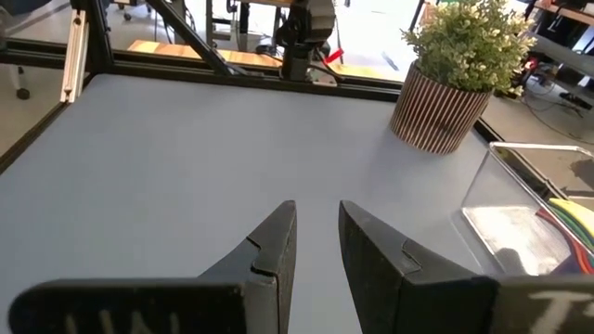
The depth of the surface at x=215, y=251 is 298mm.
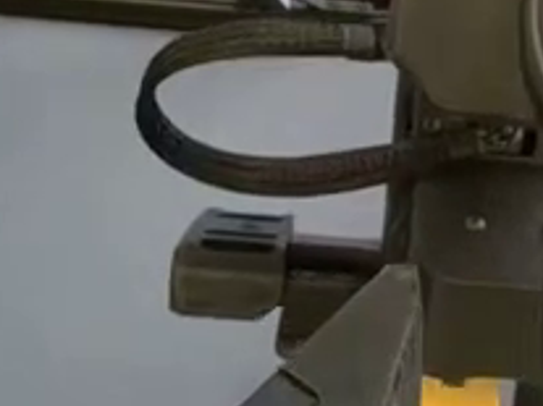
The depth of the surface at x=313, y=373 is 78mm.
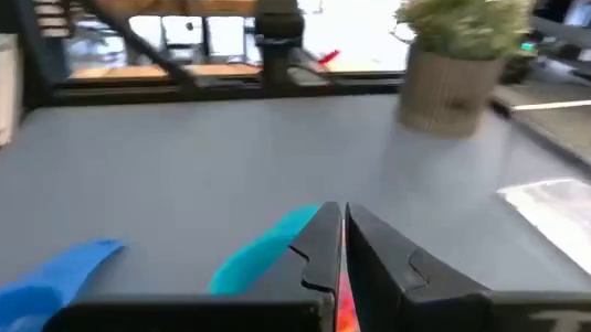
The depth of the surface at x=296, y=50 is 594mm.
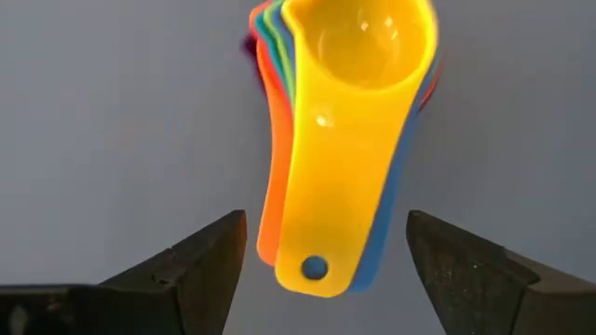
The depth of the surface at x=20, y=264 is 179mm.
